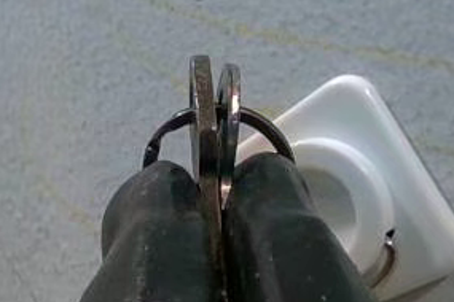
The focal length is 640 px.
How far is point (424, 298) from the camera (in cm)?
11.7
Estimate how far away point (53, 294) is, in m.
0.182
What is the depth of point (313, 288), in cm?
6.6
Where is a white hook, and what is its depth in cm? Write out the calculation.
Position in the image: (360, 194)
Opposite edges: (311, 93), (432, 283)
Apparent size = √((432 - 311)² + (283 - 93)²) = 225 px
Physical size ≈ 4.0 cm
Depth = focal length × physical size / apparent size = 640 × 4.0 / 225 = 11.4 cm
